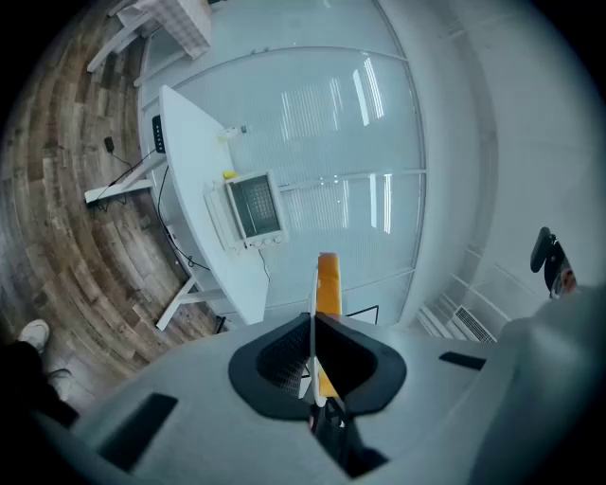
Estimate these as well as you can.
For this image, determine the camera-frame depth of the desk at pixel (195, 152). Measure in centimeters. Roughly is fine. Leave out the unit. 43
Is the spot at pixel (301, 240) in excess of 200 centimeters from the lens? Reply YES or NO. NO
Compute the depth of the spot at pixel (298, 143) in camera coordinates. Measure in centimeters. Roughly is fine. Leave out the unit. 84
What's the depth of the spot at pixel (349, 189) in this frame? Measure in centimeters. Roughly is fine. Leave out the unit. 101
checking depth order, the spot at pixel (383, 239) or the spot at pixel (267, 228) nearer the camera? spot at pixel (267, 228)
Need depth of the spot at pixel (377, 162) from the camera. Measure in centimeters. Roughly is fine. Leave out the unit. 93
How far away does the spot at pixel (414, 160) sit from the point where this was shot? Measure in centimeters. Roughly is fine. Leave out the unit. 94
